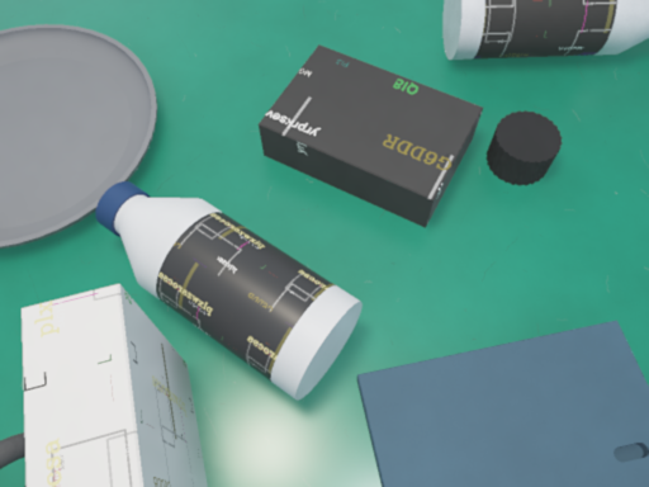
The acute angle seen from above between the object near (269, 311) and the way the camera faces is 53 deg.
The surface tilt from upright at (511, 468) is 90 deg.
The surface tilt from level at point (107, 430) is 0 deg.
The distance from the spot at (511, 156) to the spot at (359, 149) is 9 cm.
